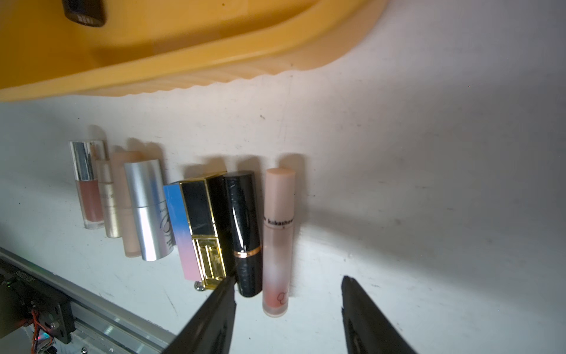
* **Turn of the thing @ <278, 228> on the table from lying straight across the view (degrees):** 88°
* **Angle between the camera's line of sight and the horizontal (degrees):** 67°
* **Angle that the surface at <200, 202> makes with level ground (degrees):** 0°
